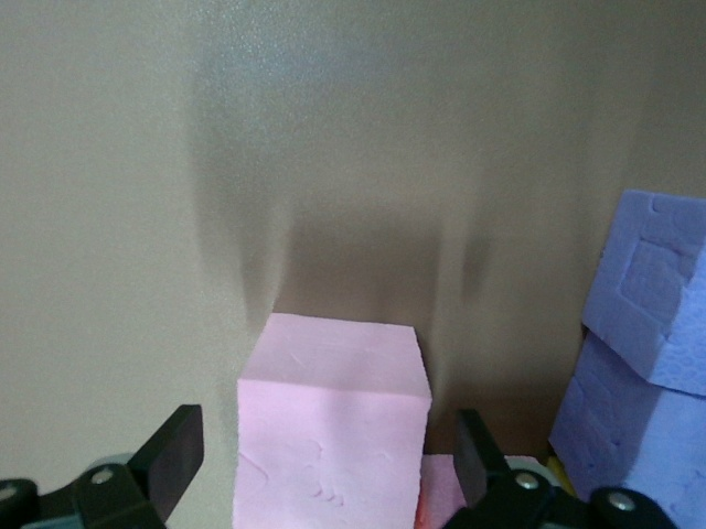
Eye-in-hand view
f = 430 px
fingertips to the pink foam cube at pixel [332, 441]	0.03m
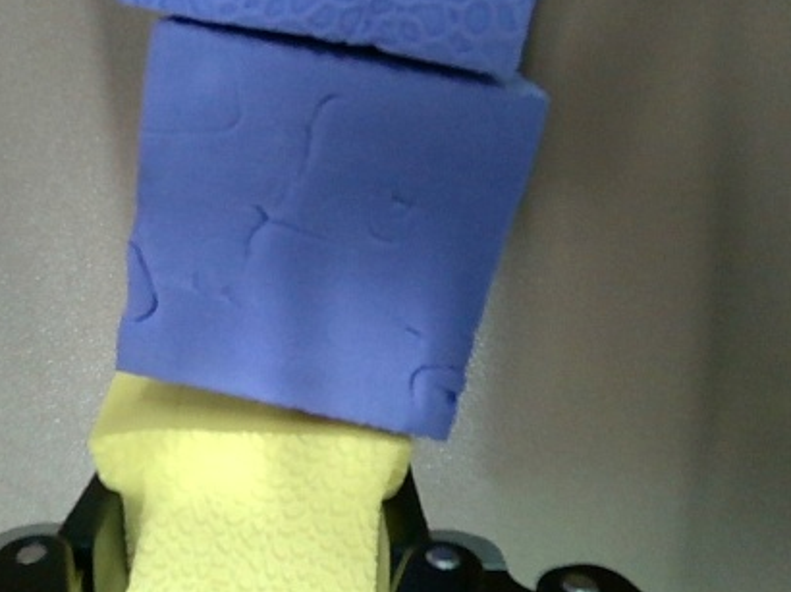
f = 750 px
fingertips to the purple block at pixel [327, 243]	0.08m
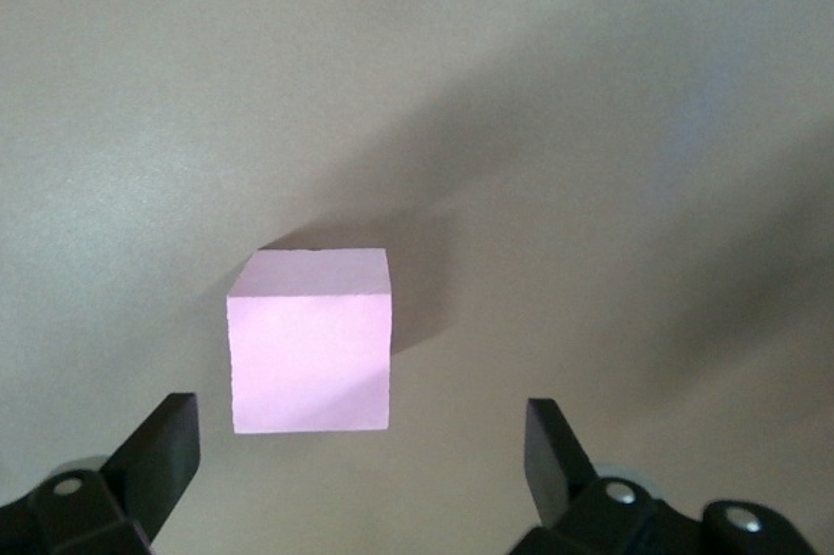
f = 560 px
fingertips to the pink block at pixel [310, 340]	0.06m
